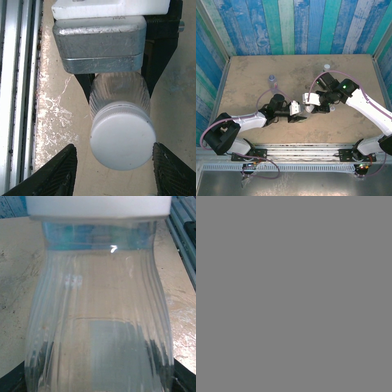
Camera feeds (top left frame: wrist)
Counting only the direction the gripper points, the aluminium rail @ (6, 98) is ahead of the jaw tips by 0.18 m.
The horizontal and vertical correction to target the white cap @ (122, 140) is 0.00 m to the right and 0.01 m up.
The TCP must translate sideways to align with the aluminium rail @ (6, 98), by 0.20 m to the left.
